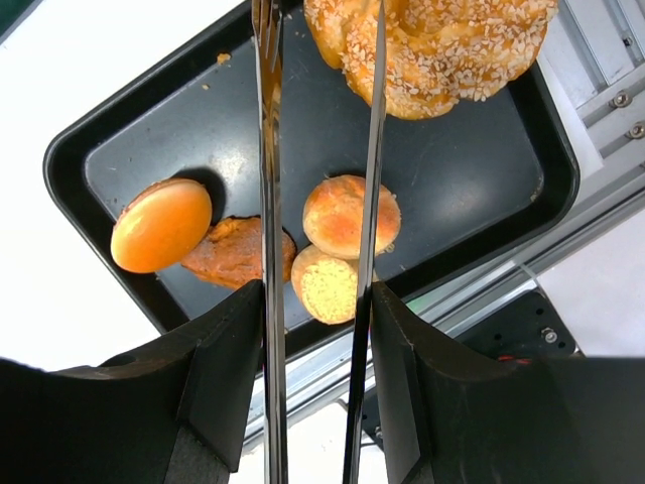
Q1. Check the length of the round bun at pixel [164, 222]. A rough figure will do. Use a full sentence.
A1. The real-world length of the round bun at pixel [164, 222] comes to approximately 84 millimeters.

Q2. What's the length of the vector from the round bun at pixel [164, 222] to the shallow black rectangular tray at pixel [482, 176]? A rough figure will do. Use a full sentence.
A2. The distance of the round bun at pixel [164, 222] from the shallow black rectangular tray at pixel [482, 176] is about 235 millimeters.

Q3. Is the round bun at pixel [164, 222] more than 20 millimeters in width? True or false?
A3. True.

